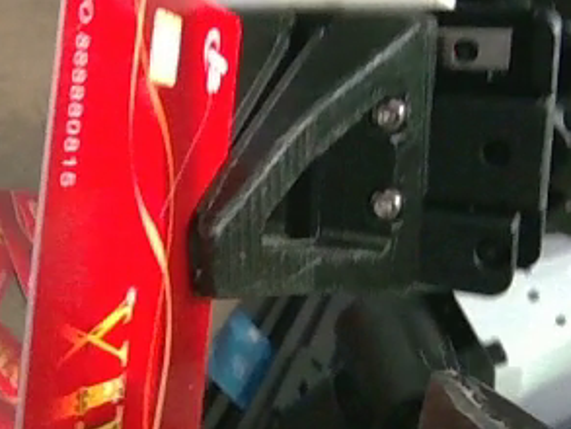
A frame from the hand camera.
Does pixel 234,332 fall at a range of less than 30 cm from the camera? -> No
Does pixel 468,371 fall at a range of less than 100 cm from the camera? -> Yes
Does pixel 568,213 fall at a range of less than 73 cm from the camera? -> Yes
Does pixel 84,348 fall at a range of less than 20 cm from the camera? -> Yes
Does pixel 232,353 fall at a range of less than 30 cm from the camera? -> No
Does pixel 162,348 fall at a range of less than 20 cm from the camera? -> Yes
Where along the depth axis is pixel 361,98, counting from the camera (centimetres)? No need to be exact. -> 16
